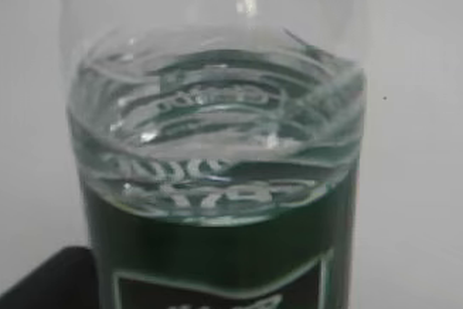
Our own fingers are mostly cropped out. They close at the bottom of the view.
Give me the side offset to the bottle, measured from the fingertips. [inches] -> left 2.5 inches
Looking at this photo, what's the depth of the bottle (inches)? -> 15.8 inches
